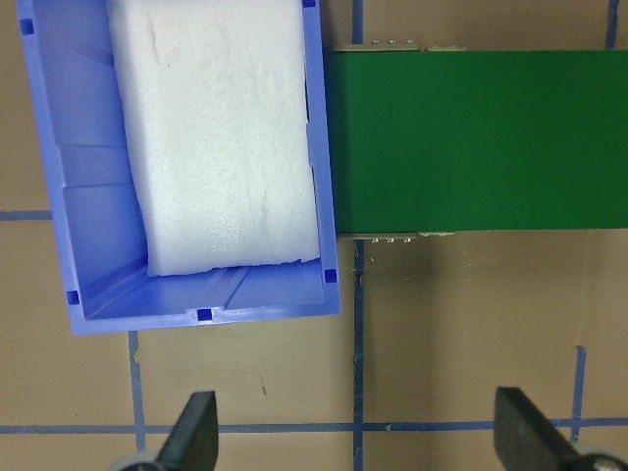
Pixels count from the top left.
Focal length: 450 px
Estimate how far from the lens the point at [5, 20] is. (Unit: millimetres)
429mm
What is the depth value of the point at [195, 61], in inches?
15.9in
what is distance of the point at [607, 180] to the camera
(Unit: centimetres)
38.5cm
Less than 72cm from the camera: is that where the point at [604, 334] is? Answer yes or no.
Yes
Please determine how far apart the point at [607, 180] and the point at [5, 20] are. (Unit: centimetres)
56.7cm
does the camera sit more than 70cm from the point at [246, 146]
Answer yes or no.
No
